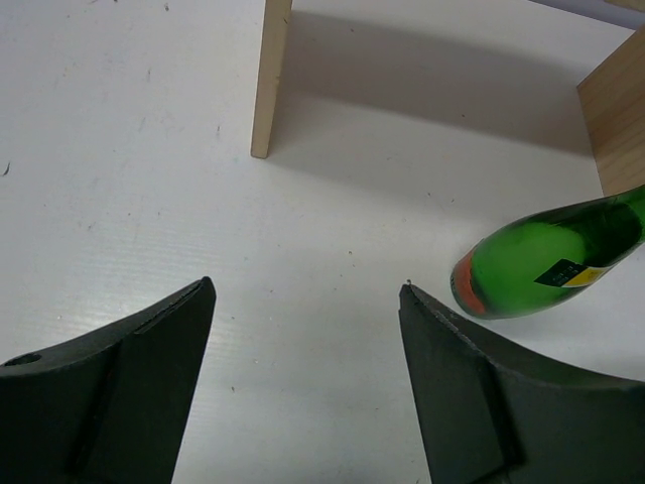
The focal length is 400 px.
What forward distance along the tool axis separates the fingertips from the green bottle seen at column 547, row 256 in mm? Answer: approx. 71 millimetres
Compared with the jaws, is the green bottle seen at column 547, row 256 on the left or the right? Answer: right
